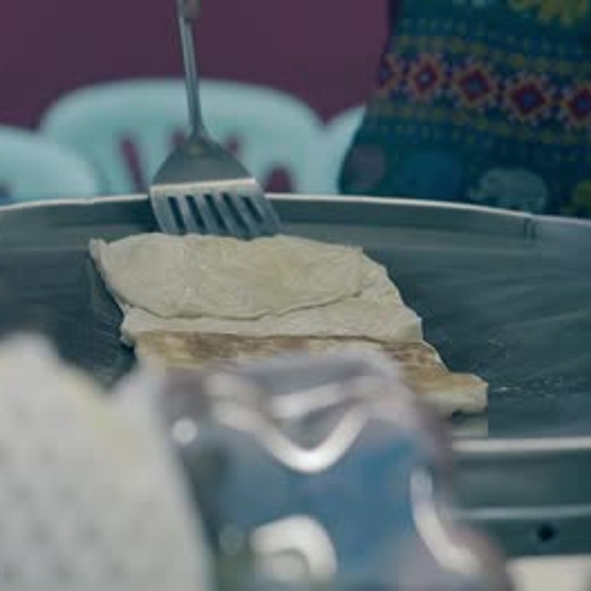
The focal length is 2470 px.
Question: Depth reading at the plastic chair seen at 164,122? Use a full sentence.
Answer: The plastic chair seen at 164,122 sits 3.25 metres from the camera.

